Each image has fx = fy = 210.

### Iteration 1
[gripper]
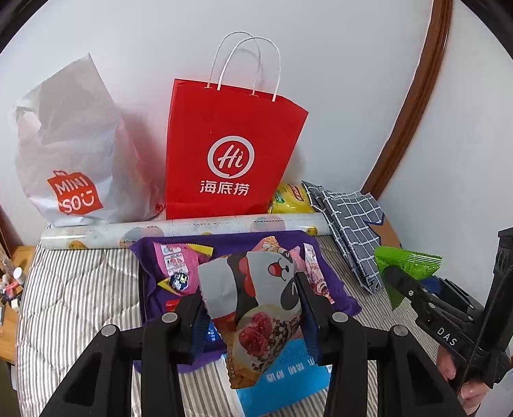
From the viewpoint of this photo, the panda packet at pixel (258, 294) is three inches away.
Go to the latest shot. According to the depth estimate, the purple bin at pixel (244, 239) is sixteen inches from the camera.

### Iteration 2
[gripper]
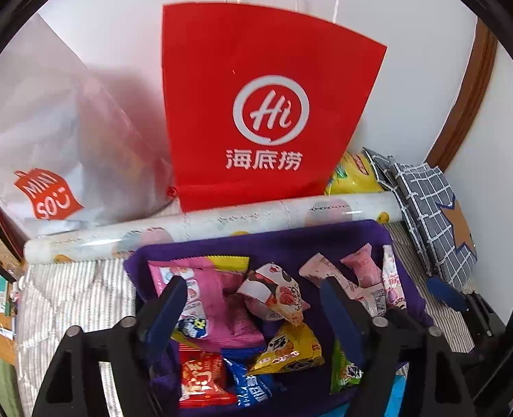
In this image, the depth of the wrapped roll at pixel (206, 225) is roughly nine inches.
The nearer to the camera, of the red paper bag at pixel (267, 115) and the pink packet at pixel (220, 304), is the pink packet.
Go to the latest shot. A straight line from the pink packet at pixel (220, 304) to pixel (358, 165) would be fourteen inches long.
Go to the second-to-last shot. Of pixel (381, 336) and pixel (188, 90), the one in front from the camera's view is pixel (381, 336).
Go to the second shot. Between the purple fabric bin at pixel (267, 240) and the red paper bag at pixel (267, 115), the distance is six inches.
